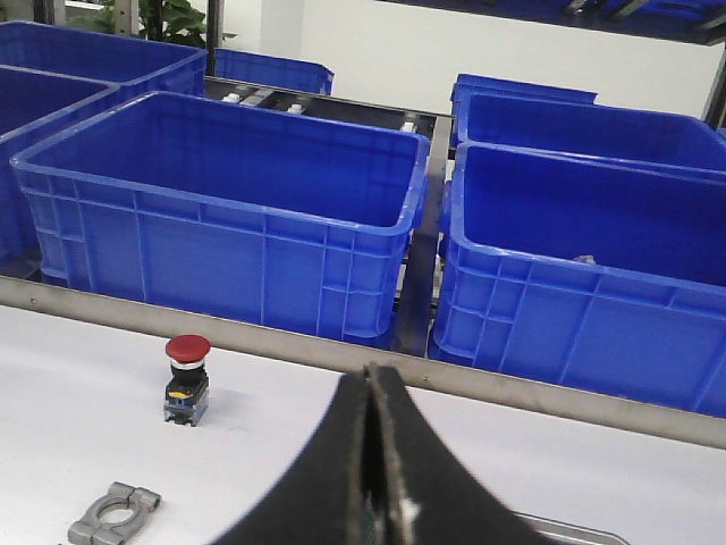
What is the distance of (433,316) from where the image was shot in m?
0.668

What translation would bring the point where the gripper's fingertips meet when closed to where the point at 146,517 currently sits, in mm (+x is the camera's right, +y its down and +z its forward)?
(-159, 157, 296)

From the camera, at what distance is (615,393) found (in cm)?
58.9

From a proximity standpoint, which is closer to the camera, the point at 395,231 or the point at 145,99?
the point at 395,231

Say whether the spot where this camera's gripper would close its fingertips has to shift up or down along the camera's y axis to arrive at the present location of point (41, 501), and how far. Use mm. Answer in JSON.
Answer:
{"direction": "down", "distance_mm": 148}

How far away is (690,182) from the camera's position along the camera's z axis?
2.493 feet

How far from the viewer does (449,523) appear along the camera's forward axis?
0.064 meters

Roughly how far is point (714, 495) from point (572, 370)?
161 millimetres

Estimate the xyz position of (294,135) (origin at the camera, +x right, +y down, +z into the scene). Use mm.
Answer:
(-98, -185, 838)

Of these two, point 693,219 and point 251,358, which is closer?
point 251,358

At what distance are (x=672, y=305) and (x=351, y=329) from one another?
1.036 ft

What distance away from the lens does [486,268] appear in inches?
21.37

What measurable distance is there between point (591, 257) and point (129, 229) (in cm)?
62.7

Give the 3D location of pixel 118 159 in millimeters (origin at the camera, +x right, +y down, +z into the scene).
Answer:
(-330, -137, 770)

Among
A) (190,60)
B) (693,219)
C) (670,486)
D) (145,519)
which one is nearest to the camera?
(145,519)

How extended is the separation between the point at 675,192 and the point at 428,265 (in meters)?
0.350

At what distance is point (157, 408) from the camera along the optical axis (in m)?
0.531

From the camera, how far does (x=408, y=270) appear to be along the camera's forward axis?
2.477 ft

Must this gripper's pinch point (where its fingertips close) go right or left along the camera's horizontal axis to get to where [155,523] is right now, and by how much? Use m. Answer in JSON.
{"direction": "left", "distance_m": 0.153}

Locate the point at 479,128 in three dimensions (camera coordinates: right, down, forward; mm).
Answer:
(230, -251, 1078)

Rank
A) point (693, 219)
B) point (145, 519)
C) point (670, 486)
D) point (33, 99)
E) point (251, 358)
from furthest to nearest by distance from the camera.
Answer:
point (33, 99), point (693, 219), point (251, 358), point (670, 486), point (145, 519)

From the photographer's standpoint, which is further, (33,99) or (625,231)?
(33,99)

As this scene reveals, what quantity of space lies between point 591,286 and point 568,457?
6.49 inches

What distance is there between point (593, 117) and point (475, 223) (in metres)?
0.389

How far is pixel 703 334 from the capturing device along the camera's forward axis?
1.753 feet

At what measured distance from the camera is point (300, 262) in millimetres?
583

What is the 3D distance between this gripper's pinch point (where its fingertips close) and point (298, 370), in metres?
0.510
